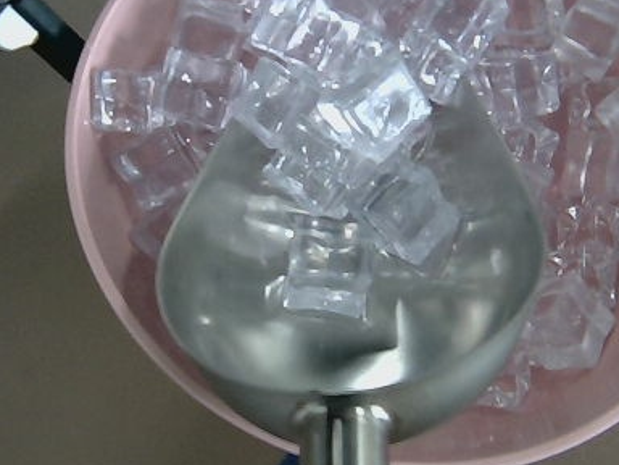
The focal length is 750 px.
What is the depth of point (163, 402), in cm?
29.7
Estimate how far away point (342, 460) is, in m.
0.13
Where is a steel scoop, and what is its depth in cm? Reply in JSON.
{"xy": [344, 386], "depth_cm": 14.0}
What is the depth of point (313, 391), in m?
0.14
